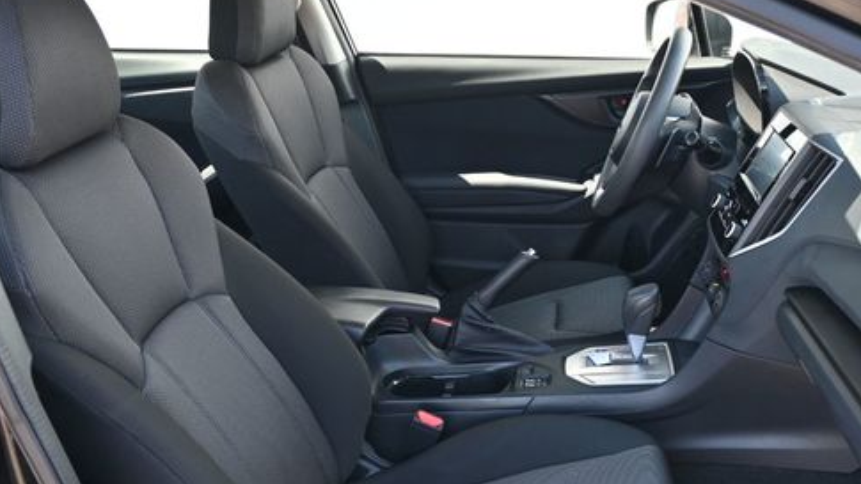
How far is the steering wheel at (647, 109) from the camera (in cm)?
172.2
